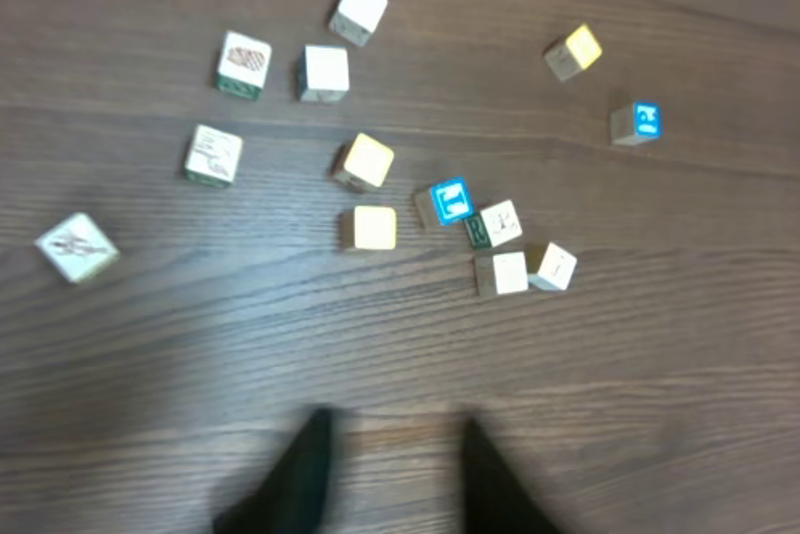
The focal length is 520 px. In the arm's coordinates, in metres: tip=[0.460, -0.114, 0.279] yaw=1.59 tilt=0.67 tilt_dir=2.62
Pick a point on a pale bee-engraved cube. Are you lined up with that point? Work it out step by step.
Pale bee-engraved cube: at (550, 261)
Spot straight below the gripper: (221, 334)
Gap right in the image ≈ 0.250 m
Gap up in the image ≈ 0.057 m
Image right, in the arm's axes = (cos(yaw), sin(yaw)) = (cos(1.59), sin(1.59)) = (-0.019, 1.000)
Image up, in the arm's axes = (-sin(yaw), cos(yaw)) = (-1.000, -0.019)
Move = gap right × image right + gap up × image up = 0.250 × (-0.019, 1.000) + 0.057 × (-1.000, -0.019) = (-0.062, 0.249) m
New position = tip + move = (0.460, -0.114) + (-0.062, 0.249) = (0.398, 0.135) m
Distance to move = √((-0.062)² + 0.249²) = 0.257 m
Lined up (within 0.02 m)? 0.257 ≥ 0.02, so no
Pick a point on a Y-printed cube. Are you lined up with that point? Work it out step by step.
Y-printed cube: at (76, 245)
Spot straight below the gripper: (221, 334)
Gap right in the image ≈ -0.087 m
Gap up in the image ≈ 0.054 m
Image right, in the arm's axes = (cos(yaw), sin(yaw)) = (cos(1.59), sin(1.59)) = (-0.019, 1.000)
Image up, in the arm's axes = (-sin(yaw), cos(yaw)) = (-1.000, -0.019)
Move = gap right × image right + gap up × image up = -0.087 × (-0.019, 1.000) + 0.054 × (-1.000, -0.019) = (-0.052, -0.088) m
New position = tip + move = (0.460, -0.114) + (-0.052, -0.088) = (0.408, -0.202) m
Distance to move = √((-0.052)² + (-0.088)²) = 0.102 m
Lined up (within 0.02 m)? 0.102 ≥ 0.02, so no
